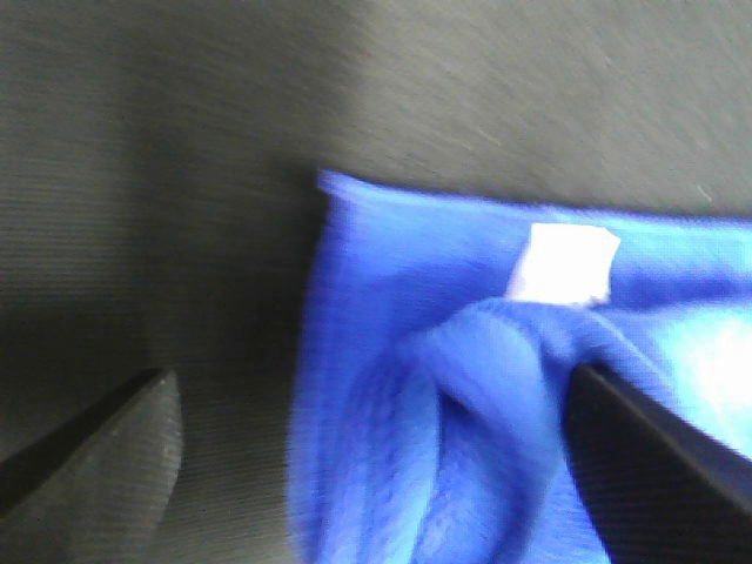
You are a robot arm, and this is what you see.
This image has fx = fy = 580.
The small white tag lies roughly 6.7 centimetres from the fingertips.
